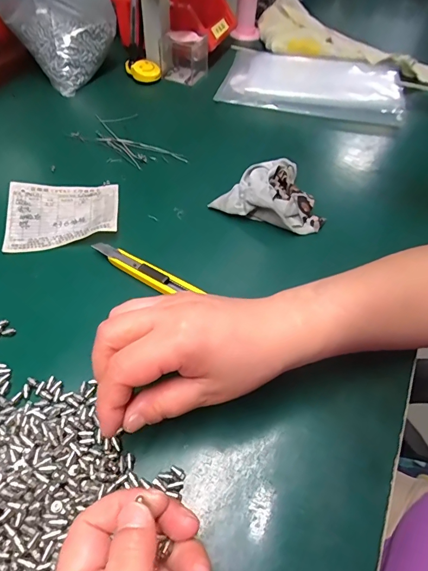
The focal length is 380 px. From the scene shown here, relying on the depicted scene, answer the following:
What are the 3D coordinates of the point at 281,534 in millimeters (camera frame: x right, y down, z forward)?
(39, 146, 224)

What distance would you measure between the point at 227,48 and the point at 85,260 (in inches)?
22.04

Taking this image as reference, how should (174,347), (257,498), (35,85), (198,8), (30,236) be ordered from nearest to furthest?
(174,347) → (257,498) → (30,236) → (35,85) → (198,8)

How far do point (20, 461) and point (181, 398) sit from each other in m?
0.106

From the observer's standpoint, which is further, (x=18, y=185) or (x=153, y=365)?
(x=18, y=185)

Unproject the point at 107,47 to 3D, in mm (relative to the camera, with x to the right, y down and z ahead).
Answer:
(-160, -356, 577)

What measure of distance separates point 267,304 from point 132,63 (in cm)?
53.4

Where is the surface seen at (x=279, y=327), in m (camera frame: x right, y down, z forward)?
(0.039, 0.025, 0.230)

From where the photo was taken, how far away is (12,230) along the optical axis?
0.376 m

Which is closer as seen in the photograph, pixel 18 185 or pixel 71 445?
pixel 71 445

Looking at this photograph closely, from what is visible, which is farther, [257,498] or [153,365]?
[257,498]

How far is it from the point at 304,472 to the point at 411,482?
0.280 m

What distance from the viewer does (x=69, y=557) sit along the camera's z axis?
0.580ft

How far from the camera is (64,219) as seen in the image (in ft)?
1.286

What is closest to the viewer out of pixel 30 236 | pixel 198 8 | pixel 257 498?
pixel 257 498

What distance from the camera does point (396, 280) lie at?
0.287 metres

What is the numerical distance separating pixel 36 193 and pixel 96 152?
104 mm

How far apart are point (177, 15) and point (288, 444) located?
25.21 inches

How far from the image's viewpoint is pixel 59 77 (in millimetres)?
559

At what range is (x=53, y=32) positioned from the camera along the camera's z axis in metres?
0.541

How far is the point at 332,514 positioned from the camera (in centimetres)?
23.4

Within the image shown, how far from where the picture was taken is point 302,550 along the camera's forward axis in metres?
0.221

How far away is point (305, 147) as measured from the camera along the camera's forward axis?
52.3cm
